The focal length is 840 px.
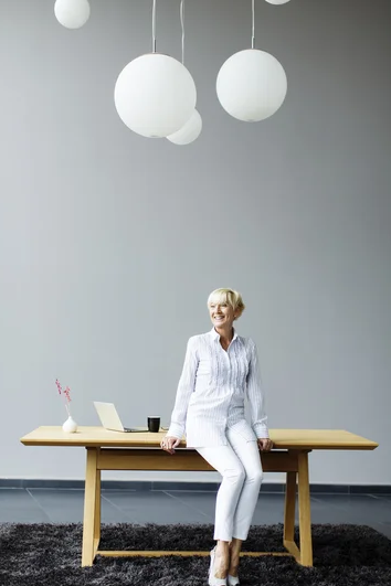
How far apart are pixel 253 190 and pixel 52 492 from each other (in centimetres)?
286

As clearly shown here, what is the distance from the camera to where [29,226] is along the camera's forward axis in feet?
22.0

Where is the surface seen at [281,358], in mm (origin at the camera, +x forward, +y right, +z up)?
(6805, 691, -526)

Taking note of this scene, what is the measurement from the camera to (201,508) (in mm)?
5915

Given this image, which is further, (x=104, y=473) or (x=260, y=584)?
(x=104, y=473)

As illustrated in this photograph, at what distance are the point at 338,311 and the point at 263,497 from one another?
160 cm

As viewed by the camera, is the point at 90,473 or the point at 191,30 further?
the point at 191,30

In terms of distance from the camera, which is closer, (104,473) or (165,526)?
(165,526)

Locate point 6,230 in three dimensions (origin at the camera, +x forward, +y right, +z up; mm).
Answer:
(6699, -1513, 503)

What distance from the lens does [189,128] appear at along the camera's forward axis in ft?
13.8

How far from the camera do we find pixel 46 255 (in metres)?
6.71

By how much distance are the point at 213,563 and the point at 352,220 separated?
3.80m

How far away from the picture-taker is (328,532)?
5.04 metres

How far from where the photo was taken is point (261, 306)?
682 cm

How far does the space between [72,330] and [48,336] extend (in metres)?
0.20

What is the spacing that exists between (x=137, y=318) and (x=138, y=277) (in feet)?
1.08

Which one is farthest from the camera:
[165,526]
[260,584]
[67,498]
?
[67,498]

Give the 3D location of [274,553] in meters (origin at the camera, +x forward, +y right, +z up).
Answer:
(4.44, 0.41, -1.37)

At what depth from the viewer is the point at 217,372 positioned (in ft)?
13.6

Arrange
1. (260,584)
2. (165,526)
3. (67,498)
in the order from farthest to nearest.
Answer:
(67,498) > (165,526) > (260,584)

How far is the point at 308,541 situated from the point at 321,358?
9.07ft

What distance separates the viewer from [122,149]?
6808mm

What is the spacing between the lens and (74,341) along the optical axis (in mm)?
6676
